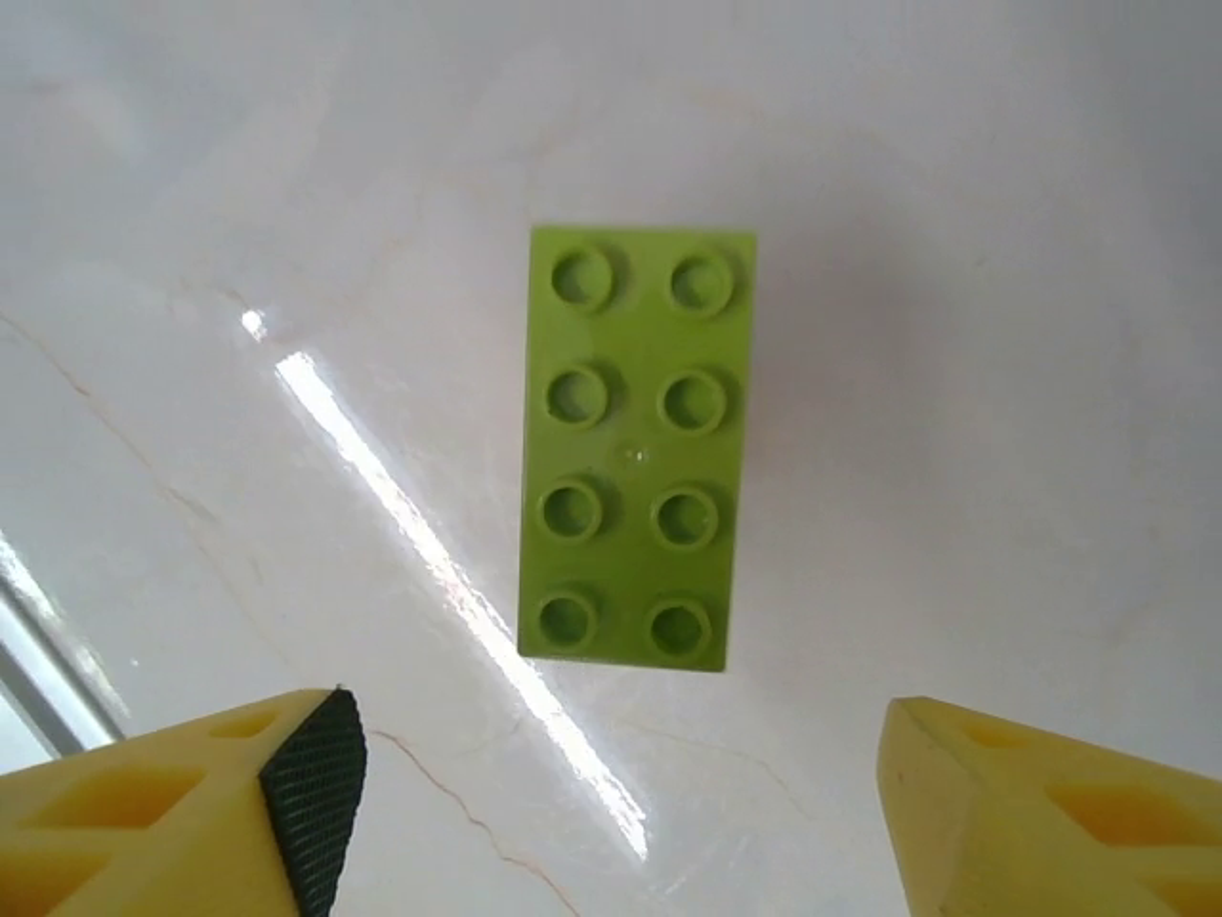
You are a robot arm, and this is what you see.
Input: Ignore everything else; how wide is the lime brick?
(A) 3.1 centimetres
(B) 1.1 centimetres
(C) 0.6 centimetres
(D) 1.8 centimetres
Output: (A) 3.1 centimetres
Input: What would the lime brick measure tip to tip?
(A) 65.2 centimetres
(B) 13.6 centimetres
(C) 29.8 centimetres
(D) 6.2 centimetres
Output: (D) 6.2 centimetres
